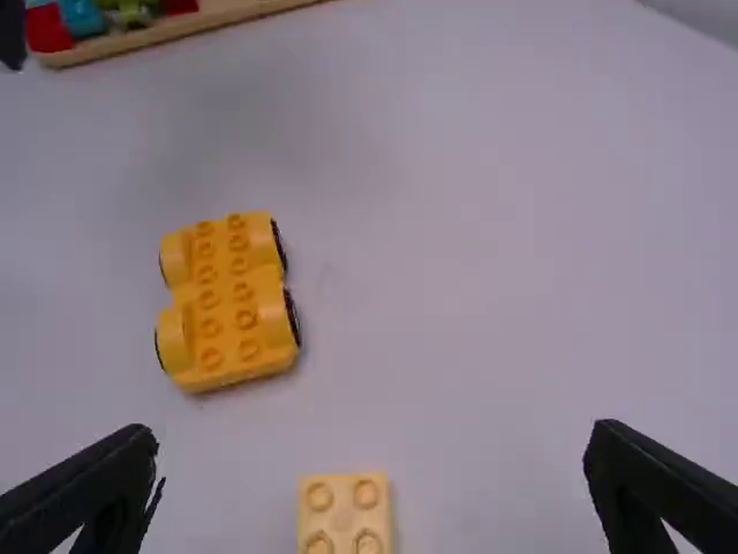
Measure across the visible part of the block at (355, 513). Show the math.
True size ≈ 3.3 cm
Edge pixels: (298, 513), (393, 513)
Apparent size = 393 - 298 = 95 px
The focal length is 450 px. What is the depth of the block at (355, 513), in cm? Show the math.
Distance = focal length * true size / apparent size = 450 * 3.3 / 95 = 15.6 cm
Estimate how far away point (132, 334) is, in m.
0.227
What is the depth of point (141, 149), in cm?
32.4
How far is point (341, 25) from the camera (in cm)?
42.4
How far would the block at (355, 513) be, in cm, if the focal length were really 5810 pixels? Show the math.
Distance = focal length * true size / apparent size = 5810 * 3.3 / 95 = 201.8 cm
